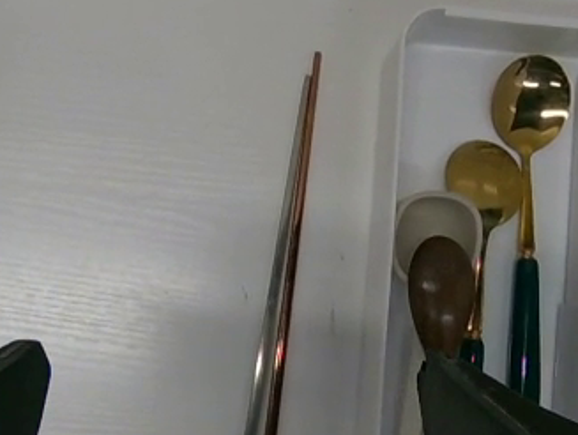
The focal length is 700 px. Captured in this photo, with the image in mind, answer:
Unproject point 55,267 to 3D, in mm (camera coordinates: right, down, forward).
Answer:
(-118, 26, 344)

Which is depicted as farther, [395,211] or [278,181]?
[278,181]

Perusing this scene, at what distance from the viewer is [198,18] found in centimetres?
36.6

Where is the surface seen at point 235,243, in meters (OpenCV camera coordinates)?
(-0.027, 0.014, 0.353)

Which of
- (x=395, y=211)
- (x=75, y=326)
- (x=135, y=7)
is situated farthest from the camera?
(x=135, y=7)

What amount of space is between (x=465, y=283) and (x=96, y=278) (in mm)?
180

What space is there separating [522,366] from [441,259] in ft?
0.244

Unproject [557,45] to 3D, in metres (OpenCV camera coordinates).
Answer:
(0.133, -0.085, 0.360)

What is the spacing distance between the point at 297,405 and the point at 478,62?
0.200 m

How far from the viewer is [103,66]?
358mm

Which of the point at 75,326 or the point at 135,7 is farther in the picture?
the point at 135,7

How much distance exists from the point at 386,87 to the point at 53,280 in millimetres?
192

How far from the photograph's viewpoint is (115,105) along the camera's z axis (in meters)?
0.356

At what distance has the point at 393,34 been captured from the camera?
37.3cm

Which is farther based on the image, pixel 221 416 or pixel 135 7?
pixel 135 7

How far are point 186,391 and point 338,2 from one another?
8.45 inches

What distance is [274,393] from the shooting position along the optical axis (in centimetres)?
34.2

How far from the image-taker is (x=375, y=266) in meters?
0.339

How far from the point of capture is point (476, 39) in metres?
0.363

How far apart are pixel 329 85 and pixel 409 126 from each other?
46mm

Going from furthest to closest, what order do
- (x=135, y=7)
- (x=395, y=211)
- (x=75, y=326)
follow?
(x=135, y=7) → (x=75, y=326) → (x=395, y=211)

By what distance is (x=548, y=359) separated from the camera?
0.355 metres

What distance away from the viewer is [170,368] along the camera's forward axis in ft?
1.122
